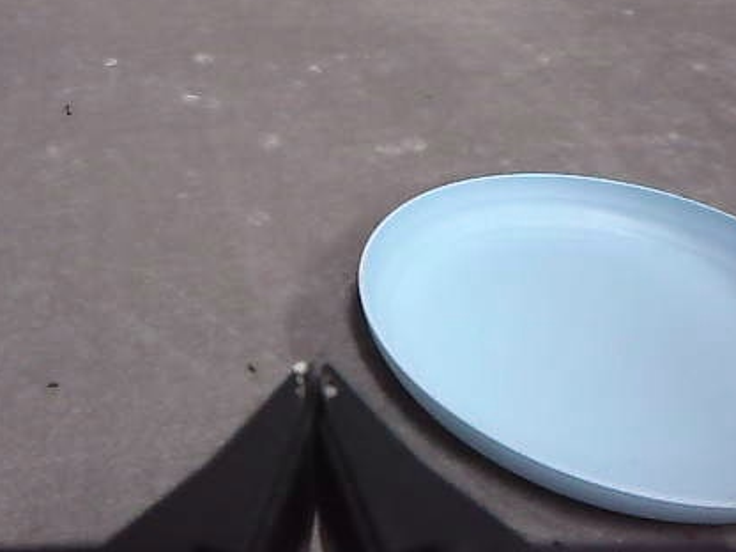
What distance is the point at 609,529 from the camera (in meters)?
0.261

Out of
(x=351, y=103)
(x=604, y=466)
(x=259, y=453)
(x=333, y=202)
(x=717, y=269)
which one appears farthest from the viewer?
(x=351, y=103)

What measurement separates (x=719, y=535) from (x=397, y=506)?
0.214 metres

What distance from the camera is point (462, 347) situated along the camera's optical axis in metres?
0.321

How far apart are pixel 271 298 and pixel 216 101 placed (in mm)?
211

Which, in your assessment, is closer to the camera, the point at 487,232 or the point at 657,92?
the point at 487,232

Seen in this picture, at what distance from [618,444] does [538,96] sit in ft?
1.059

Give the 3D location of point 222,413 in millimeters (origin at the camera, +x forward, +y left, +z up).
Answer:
(284, 52, -48)

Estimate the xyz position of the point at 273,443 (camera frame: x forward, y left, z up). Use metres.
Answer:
(0.102, 0.012, -0.021)

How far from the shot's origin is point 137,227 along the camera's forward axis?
376 mm

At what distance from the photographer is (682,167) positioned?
0.483 meters

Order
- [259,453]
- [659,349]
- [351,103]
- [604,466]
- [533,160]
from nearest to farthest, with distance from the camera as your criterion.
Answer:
[259,453] < [604,466] < [659,349] < [533,160] < [351,103]

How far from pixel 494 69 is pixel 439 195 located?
250 mm

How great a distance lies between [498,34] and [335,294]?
0.387 m

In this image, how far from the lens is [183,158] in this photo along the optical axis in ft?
1.432

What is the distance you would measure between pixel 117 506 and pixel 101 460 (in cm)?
2.0

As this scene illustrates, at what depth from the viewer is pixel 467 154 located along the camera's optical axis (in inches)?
18.60

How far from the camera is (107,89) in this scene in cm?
50.5

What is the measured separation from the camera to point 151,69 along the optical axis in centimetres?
53.7

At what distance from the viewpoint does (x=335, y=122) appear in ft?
1.612

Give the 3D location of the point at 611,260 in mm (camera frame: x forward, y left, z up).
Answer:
(380, -112, 7)

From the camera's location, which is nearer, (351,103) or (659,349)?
(659,349)

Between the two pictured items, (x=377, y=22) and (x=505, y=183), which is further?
(x=377, y=22)
